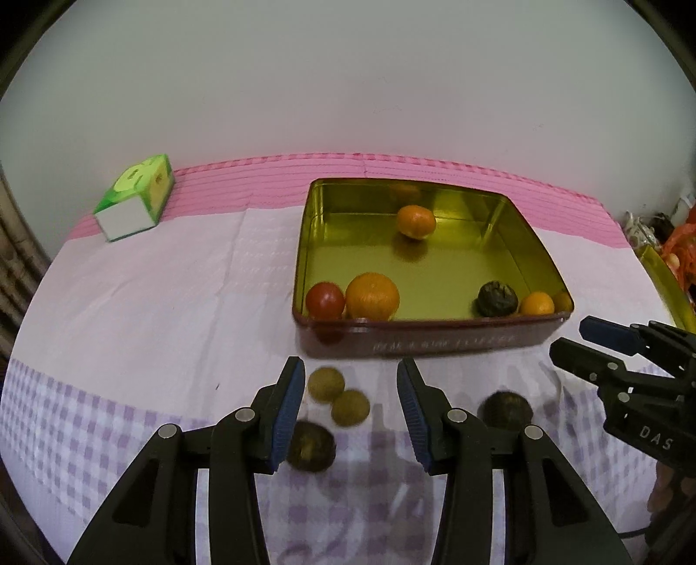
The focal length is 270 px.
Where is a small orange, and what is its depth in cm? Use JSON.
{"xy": [415, 221], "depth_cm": 25.5}
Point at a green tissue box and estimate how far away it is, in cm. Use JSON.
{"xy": [135, 197], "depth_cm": 24.8}
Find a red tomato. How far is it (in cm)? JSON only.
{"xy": [325, 300], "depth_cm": 19.7}
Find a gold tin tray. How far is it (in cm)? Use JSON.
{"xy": [439, 324], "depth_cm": 16.2}
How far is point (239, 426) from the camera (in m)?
0.070
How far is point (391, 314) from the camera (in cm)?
20.0
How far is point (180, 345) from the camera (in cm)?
19.4
